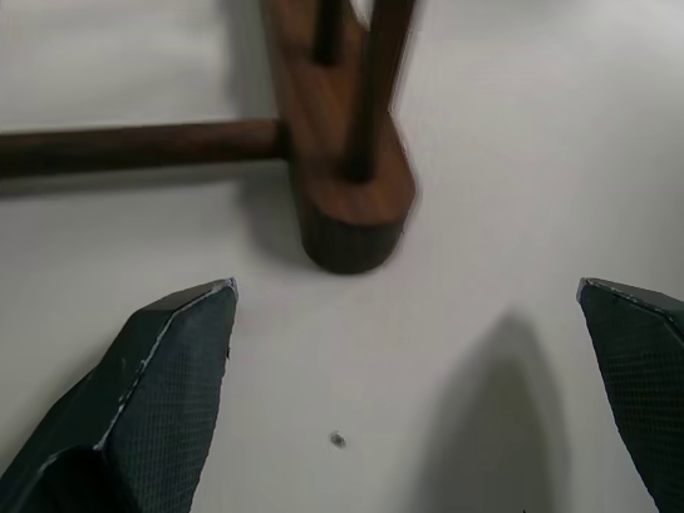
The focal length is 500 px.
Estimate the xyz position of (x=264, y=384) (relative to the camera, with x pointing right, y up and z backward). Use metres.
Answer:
(-0.015, -0.025, -0.097)

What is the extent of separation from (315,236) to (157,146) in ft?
0.15

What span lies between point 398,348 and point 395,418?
15 mm

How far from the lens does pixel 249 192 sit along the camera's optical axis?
12.3cm

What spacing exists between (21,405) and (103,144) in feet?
0.19

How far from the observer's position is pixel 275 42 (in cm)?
12.6

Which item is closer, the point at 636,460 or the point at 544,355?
the point at 636,460

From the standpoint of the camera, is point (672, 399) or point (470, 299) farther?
point (470, 299)

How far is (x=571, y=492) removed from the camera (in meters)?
0.09

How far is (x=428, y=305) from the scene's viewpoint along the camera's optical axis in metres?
0.11

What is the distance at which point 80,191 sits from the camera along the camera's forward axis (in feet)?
0.38

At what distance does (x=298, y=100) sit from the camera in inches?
4.38

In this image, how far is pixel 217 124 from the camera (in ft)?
0.40

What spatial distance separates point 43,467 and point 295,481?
0.04 meters

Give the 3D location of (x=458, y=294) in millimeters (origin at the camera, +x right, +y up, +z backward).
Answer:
(27, -9, -115)

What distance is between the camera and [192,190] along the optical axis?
121 millimetres

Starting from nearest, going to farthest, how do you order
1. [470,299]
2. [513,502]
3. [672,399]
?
[672,399] → [513,502] → [470,299]

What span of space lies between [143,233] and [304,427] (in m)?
0.06

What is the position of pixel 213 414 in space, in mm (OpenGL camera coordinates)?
(-22, -28, -88)

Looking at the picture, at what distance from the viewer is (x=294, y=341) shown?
0.10 meters

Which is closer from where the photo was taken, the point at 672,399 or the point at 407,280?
the point at 672,399

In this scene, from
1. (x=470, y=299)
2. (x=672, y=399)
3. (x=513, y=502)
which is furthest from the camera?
(x=470, y=299)

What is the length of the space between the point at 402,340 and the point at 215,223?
5.1cm
